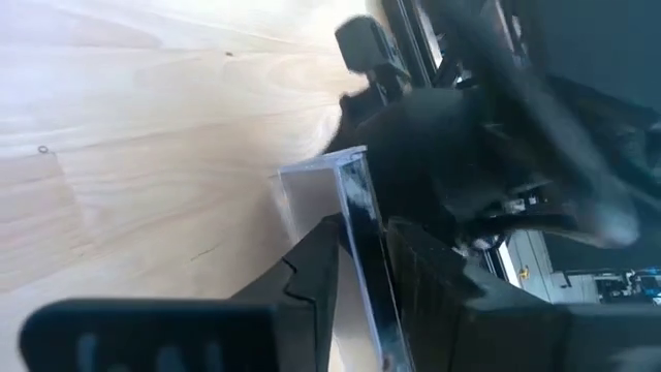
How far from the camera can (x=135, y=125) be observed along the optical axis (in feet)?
0.547

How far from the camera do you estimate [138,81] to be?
174mm

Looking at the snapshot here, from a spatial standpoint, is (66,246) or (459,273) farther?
(66,246)

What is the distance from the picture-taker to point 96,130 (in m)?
0.152

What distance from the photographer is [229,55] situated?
22.7cm

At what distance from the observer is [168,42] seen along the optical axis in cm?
19.3

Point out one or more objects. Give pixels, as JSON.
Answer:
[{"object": "clear jewel case", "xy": [360, 248]}]

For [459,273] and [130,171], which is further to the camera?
[130,171]

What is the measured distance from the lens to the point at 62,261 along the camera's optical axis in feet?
0.431

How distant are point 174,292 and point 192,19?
0.545ft

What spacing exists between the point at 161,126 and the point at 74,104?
0.126ft

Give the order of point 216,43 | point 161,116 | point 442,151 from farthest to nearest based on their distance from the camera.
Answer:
point 216,43, point 161,116, point 442,151

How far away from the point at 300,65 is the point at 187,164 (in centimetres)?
14.7

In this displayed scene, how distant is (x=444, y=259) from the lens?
7.4cm

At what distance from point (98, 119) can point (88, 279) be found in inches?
2.85

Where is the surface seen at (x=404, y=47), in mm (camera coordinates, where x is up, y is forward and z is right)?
(191, 458, 103)

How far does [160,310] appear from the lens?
0.035 metres

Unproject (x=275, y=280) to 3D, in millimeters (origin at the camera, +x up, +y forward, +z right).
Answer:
(-19, 67, -11)
